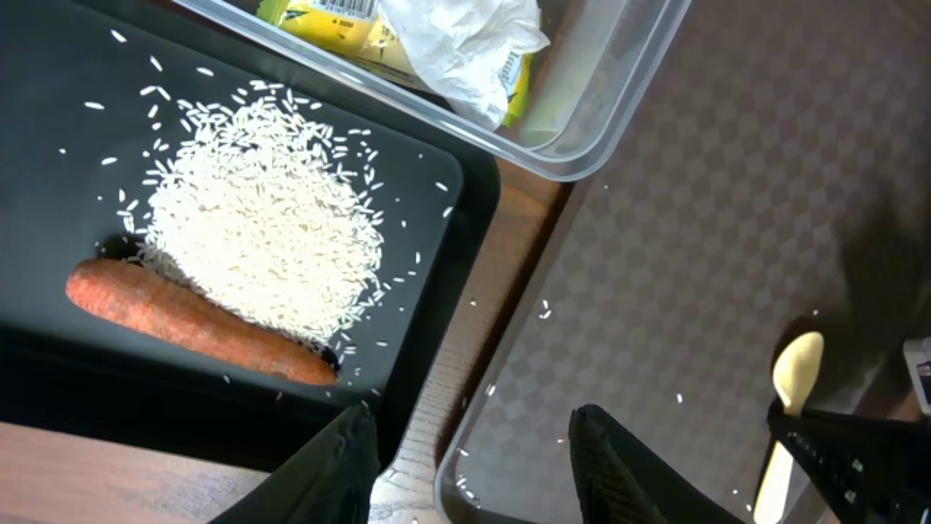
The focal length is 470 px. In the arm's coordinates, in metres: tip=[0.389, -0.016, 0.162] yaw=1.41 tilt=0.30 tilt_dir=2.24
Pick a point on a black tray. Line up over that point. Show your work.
Black tray: at (143, 395)
Where the gripper would land: (403, 253)
Offset right in the image ≈ -0.136 m
Offset up in the image ≈ -0.071 m
Image right, in the arm's axes = (cos(yaw), sin(yaw)) = (cos(1.41), sin(1.41)) = (0.160, 0.987)
Image up, in the arm's axes = (-sin(yaw), cos(yaw)) = (-0.987, 0.160)
Move = offset right × image right + offset up × image up = -0.136 × (0.160, 0.987) + (-0.071) × (-0.987, 0.160) = (0.048, -0.146) m
New position = tip + move = (0.389, -0.016) + (0.048, -0.146) = (0.437, -0.162) m
Distance to move = √(0.048² + (-0.146)²) = 0.154 m
Lined up to begin with (within 0.02 m)? 0.154 ≥ 0.02, so no
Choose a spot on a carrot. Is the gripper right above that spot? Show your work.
Carrot: at (114, 290)
Where the gripper would land: (403, 253)
Offset right in the image ≈ -0.130 m
Offset up in the image ≈ -0.008 m
Image right, in the arm's axes = (cos(yaw), sin(yaw)) = (cos(1.41), sin(1.41)) = (0.160, 0.987)
Image up, in the arm's axes = (-sin(yaw), cos(yaw)) = (-0.987, 0.160)
Move = offset right × image right + offset up × image up = -0.130 × (0.160, 0.987) + (-0.008) × (-0.987, 0.160) = (-0.013, -0.130) m
New position = tip + move = (0.389, -0.016) + (-0.013, -0.130) = (0.376, -0.146) m
Distance to move = √((-0.013)² + (-0.130)²) = 0.131 m
Lined up (within 0.02 m)? 0.131 ≥ 0.02, so no
